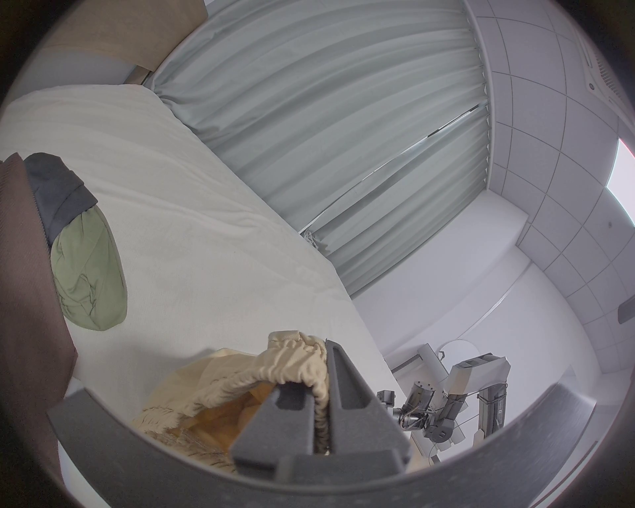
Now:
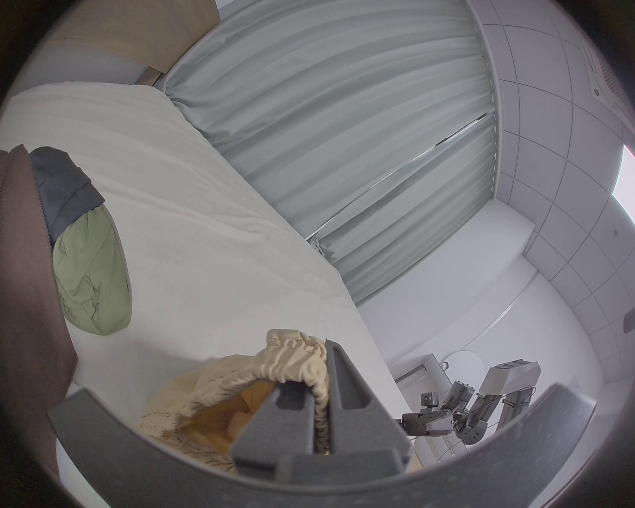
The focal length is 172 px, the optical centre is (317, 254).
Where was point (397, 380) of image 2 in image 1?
[393, 370]
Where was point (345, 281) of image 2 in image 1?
[339, 274]
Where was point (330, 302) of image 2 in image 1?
[324, 294]
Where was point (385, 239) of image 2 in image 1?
[378, 231]
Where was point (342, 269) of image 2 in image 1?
[335, 261]
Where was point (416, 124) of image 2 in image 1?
[408, 115]
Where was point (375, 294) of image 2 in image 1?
[370, 285]
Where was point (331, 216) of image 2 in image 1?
[323, 208]
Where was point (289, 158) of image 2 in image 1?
[280, 152]
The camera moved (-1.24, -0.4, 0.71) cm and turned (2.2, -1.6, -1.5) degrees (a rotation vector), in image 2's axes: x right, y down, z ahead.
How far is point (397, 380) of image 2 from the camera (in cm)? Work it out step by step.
In image 1: (393, 370)
Lens distortion: too large to triangulate
Estimated depth ≈ 189.0 cm
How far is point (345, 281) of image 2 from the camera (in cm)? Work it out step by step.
In image 1: (339, 274)
Lens distortion: small
Corrected for the turn = (339, 274) rotated by (-2.2, 1.6, 1.5) degrees = (343, 281)
Parallax in x = 343 − 345 = -2 px, too small to triangulate
Estimated depth ≈ 185.1 cm
